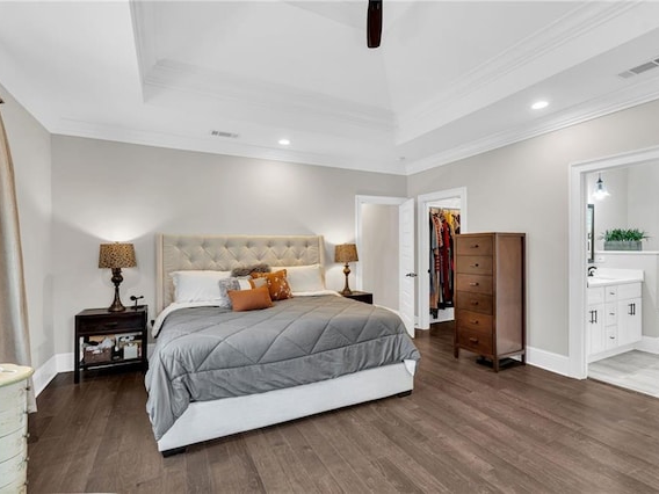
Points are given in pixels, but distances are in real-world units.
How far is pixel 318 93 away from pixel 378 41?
162 centimetres

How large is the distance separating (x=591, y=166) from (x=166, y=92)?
3.94 m

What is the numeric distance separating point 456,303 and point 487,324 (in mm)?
500

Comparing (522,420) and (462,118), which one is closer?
(522,420)

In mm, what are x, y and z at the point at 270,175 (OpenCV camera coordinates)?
(-769, -943, 4748)

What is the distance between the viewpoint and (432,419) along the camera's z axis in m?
2.68

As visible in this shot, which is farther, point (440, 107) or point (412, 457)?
point (440, 107)

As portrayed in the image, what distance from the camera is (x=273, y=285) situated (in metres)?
3.89

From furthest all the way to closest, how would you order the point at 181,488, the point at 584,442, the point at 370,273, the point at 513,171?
the point at 370,273, the point at 513,171, the point at 584,442, the point at 181,488

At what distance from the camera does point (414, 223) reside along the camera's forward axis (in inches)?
215

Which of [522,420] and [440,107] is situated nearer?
[522,420]

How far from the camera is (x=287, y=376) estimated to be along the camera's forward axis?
102 inches

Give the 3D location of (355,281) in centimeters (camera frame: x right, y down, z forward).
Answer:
(39, 50, 526)

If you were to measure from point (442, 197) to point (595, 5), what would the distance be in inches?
111

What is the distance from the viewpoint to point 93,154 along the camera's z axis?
12.8 feet

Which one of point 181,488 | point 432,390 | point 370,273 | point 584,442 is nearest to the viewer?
point 181,488

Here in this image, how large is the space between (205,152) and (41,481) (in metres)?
3.41

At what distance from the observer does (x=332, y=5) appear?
2.94 metres

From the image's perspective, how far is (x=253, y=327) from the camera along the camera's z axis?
2.67 m

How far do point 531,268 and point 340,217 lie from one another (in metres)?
2.54

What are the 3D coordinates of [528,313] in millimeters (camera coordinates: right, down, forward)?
(2185, 731, 3856)

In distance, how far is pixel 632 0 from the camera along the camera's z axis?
7.02 ft

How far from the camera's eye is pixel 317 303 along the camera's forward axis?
3603 millimetres
